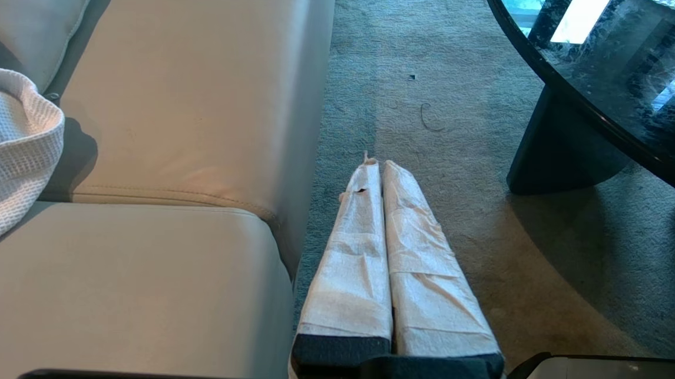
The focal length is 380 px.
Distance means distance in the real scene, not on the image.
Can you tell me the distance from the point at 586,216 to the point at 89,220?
2.923 feet

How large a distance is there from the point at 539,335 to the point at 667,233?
383 mm

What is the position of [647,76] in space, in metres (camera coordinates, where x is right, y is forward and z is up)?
(0.336, 0.406, 0.122)

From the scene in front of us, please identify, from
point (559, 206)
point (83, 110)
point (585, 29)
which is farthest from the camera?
point (559, 206)

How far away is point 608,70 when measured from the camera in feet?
1.355

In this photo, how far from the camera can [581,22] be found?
0.457 metres

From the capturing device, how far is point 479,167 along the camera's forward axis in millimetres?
880

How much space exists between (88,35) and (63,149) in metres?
0.148

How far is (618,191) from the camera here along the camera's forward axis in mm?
839

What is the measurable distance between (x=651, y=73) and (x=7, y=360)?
0.636m

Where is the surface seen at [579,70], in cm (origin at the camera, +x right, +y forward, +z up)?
(26.6, 41.5, 13.1)

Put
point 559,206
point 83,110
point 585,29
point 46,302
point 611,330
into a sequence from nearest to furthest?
1. point 46,302
2. point 83,110
3. point 585,29
4. point 611,330
5. point 559,206

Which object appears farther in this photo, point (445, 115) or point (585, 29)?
point (445, 115)

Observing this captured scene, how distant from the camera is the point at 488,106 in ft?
3.220

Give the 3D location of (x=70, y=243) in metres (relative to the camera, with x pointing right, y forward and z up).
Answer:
(-0.224, 0.321, -0.045)

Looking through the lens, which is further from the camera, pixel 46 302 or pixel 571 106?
pixel 571 106

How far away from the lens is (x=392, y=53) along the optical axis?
1.101 m

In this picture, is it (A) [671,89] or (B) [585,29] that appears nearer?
(A) [671,89]

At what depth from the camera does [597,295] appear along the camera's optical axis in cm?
71.9

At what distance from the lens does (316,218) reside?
2.668 ft

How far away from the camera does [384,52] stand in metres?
1.105

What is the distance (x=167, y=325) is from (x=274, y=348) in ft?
0.299

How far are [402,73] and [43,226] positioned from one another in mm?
914
